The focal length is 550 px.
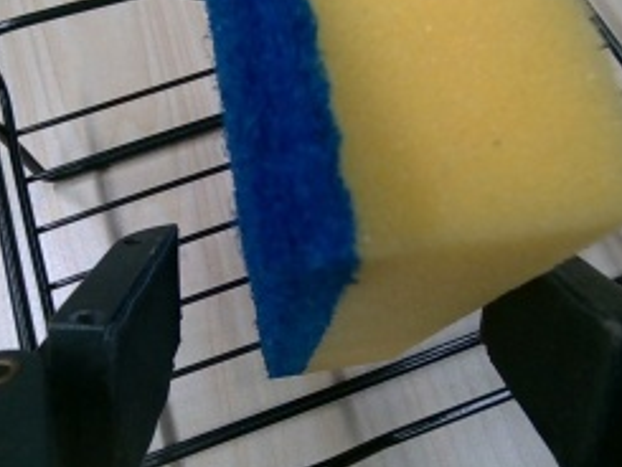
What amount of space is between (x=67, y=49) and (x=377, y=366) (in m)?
0.175

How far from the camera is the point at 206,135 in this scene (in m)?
0.207

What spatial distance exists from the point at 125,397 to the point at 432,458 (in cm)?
12.8

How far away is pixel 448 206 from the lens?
0.046 m

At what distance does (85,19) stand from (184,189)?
93 millimetres

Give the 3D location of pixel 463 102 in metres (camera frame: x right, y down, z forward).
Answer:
(0.013, -0.011, 0.049)

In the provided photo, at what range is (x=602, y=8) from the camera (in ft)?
0.760

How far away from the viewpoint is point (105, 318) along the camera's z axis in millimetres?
68

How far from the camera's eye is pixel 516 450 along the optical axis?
174 millimetres

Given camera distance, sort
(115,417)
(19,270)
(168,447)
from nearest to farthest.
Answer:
(115,417) → (19,270) → (168,447)

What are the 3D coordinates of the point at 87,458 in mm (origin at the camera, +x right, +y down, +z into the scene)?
(-29, 29, 69)

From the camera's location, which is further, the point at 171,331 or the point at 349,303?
the point at 171,331

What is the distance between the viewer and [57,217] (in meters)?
0.195

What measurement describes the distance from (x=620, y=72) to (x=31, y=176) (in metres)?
0.228

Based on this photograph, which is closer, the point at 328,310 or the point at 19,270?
the point at 328,310

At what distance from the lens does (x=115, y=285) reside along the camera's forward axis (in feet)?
0.250

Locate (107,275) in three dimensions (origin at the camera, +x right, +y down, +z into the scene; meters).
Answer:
(-0.030, 0.006, 0.079)

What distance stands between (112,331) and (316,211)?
3.5 cm

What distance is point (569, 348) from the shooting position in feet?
0.254

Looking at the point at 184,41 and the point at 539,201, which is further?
the point at 184,41

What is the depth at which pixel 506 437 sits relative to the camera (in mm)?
175

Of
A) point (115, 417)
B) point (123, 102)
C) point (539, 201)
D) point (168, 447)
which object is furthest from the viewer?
point (123, 102)

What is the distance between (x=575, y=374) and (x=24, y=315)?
0.410ft
